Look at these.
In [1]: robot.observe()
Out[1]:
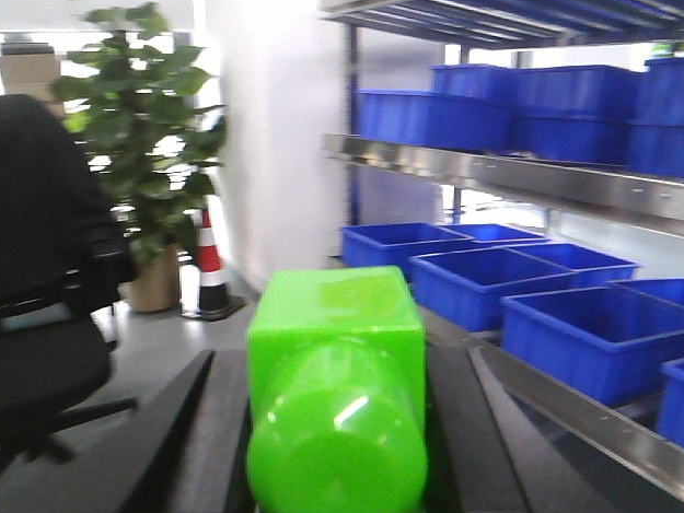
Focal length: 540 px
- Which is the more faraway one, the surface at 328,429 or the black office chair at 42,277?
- the black office chair at 42,277
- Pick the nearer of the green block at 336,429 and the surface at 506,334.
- the green block at 336,429
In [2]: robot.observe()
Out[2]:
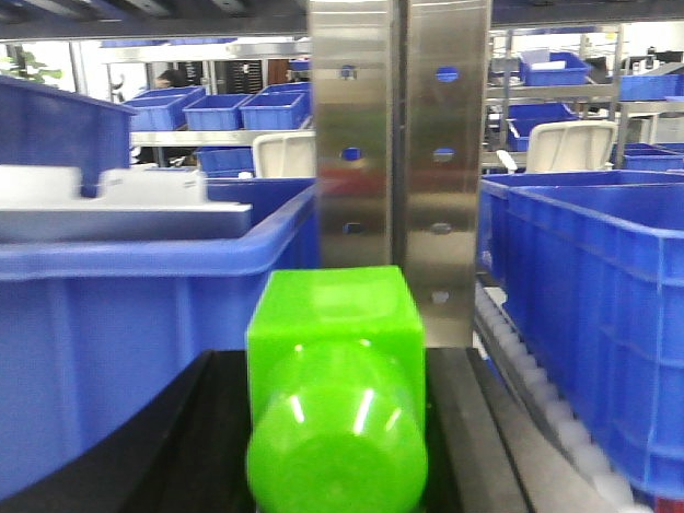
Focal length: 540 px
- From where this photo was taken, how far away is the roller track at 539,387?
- 0.49m
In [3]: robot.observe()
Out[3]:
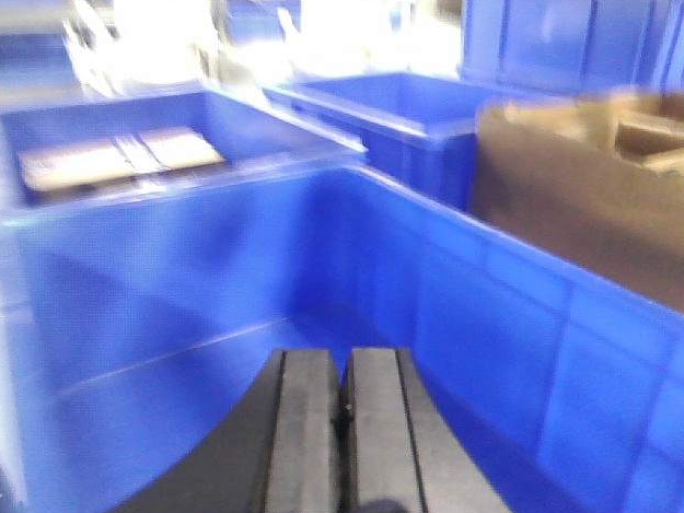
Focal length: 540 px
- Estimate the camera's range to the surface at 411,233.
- 0.47m
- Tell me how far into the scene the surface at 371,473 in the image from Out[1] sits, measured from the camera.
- 0.08m
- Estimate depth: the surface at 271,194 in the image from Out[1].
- 2.51m
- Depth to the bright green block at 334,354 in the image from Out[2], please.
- 0.09m
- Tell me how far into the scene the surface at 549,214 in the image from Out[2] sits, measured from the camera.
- 0.48m
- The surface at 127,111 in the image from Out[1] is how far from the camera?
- 2.77m
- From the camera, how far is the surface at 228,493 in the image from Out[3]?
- 0.07m
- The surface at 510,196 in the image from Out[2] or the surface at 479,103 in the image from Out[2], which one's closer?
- the surface at 479,103 in the image from Out[2]
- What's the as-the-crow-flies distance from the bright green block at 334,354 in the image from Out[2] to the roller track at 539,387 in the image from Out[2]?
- 0.45m
